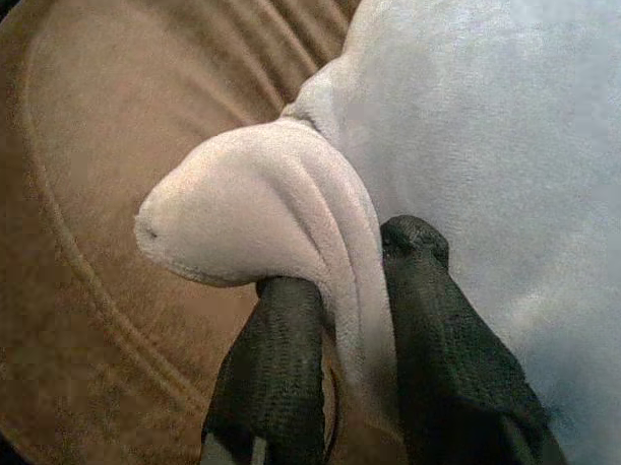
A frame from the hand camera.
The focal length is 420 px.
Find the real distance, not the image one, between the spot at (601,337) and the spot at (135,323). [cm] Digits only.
20.5
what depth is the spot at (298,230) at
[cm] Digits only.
8.4
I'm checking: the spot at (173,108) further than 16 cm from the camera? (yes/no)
Yes
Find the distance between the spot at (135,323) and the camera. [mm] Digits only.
217
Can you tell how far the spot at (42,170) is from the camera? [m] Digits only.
0.234
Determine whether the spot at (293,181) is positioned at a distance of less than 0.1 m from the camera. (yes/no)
Yes
